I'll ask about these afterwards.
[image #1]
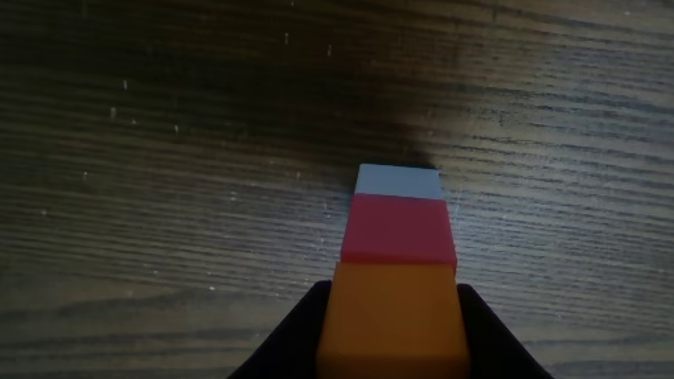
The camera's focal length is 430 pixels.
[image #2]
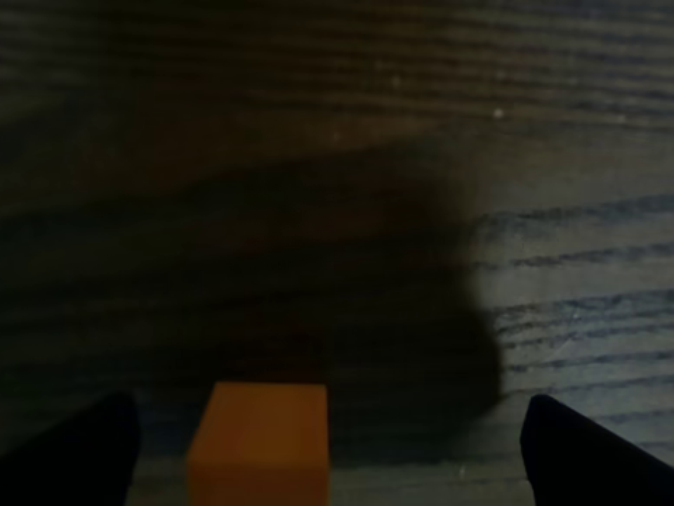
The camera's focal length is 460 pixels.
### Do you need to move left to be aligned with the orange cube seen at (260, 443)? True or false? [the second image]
True.

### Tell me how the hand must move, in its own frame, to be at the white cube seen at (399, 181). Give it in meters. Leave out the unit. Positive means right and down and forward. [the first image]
(0.001, -0.008, 0.042)

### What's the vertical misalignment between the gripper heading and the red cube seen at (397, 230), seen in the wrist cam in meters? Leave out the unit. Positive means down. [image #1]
-0.015

